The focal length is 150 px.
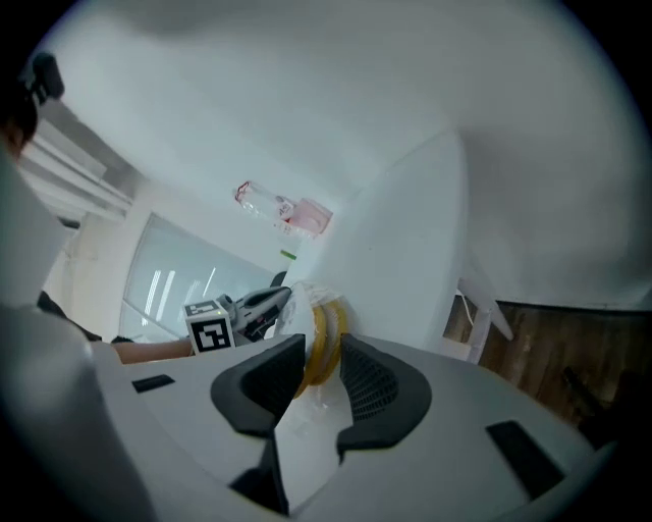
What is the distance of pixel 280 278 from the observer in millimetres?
1492

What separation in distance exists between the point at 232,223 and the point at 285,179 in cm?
129.7

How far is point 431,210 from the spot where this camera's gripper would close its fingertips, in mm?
136

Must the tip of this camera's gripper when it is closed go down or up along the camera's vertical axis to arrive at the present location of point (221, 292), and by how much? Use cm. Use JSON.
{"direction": "down", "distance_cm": 29.4}

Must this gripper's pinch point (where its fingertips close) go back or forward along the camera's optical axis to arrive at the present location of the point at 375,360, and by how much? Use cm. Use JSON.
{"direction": "back", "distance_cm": 3.9}

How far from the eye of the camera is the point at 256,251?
4.800 ft

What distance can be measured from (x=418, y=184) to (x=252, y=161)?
36.1 cm

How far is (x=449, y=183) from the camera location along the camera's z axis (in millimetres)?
100

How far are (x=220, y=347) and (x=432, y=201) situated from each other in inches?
12.65

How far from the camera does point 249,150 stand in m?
0.278

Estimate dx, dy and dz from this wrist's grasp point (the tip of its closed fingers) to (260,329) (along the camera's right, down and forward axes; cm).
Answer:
(-10.8, 7.8, 15.1)

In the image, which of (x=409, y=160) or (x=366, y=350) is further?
(x=409, y=160)

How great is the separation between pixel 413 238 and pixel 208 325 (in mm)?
268

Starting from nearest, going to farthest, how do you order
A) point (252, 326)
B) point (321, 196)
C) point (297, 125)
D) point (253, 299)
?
point (297, 125), point (252, 326), point (253, 299), point (321, 196)

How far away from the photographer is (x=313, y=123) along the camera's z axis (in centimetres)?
17.9

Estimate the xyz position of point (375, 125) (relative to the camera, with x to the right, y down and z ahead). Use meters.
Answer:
(0.065, -0.165, 0.150)

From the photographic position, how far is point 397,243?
13.4 centimetres

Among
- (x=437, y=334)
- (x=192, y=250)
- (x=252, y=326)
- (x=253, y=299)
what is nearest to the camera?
(x=437, y=334)

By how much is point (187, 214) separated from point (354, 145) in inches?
71.02

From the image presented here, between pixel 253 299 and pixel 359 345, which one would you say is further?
pixel 253 299

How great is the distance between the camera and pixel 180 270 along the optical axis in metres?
1.282

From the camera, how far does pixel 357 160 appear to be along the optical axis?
0.219 meters

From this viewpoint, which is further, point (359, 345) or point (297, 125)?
point (297, 125)

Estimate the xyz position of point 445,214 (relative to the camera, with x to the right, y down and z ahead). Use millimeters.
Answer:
(93, -34, 96)

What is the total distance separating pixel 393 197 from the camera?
16.9 cm

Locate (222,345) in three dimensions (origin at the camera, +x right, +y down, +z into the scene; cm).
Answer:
(-15.2, 13.2, 19.2)

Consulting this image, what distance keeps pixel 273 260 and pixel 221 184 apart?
3.502 feet
